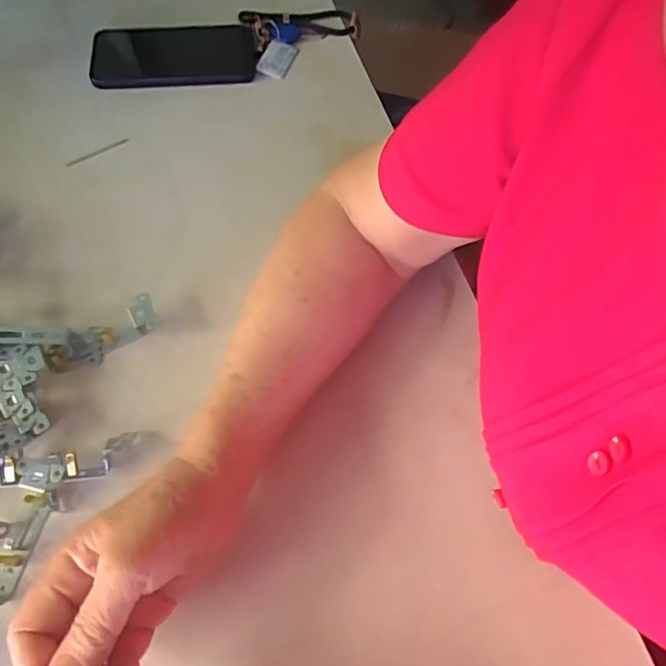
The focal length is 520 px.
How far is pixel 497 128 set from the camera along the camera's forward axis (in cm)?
26.8

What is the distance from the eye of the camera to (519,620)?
33.8 cm

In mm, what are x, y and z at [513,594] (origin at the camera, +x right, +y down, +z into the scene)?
(121, 175, 346)

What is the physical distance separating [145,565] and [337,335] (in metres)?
0.190

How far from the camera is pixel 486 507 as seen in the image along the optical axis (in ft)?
1.210

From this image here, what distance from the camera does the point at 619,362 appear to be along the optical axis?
0.802 feet

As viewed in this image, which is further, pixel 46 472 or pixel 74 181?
pixel 74 181

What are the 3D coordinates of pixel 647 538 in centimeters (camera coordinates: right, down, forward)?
(13.9, 9.1, 22.8)

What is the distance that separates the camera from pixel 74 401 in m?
0.398

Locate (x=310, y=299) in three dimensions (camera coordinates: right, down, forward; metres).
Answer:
(-0.016, -0.023, 0.357)

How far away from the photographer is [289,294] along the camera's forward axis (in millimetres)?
355

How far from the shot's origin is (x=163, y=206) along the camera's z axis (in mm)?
534

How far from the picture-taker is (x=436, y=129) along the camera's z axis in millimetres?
302

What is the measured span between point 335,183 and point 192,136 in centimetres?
23.9

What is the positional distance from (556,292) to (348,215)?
0.531 ft

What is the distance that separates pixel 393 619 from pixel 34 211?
434mm

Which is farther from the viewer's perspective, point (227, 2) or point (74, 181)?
point (227, 2)

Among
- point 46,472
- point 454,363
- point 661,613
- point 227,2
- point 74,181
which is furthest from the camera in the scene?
point 227,2

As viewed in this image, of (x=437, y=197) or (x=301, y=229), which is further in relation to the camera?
(x=301, y=229)

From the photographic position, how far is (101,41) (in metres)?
0.569

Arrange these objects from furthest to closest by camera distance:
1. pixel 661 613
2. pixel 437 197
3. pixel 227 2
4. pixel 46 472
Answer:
pixel 227 2 > pixel 46 472 > pixel 437 197 > pixel 661 613

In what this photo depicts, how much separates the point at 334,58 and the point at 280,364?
38.6cm

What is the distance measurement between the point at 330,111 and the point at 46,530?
0.450 meters
